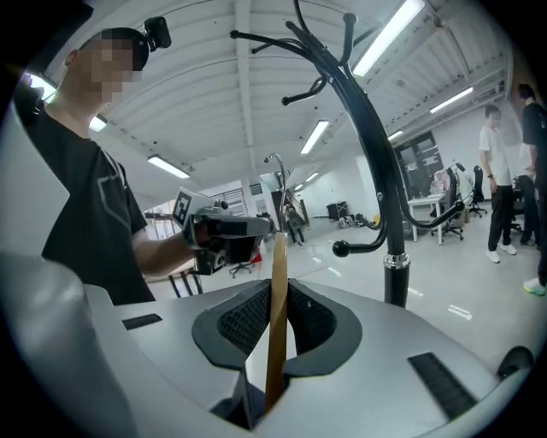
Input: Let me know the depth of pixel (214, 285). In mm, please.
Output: approximately 2382 mm
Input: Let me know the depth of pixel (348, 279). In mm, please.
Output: approximately 1577 mm
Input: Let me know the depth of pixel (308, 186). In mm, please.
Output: approximately 5371 mm
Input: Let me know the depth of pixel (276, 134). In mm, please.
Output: approximately 2589 mm
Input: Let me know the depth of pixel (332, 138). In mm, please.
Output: approximately 2884 mm
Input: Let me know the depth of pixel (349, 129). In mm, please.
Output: approximately 2688 mm
